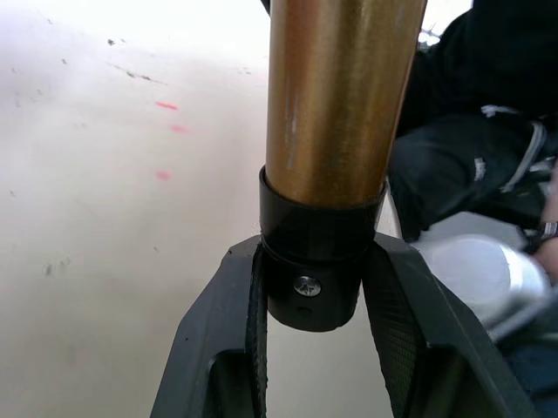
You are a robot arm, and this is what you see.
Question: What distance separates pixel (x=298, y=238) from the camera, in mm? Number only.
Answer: 75

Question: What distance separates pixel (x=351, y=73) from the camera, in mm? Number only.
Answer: 61

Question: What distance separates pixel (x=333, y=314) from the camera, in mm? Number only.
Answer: 89

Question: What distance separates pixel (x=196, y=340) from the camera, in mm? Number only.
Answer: 61

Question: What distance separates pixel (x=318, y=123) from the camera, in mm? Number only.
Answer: 64

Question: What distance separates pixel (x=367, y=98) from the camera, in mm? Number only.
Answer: 63

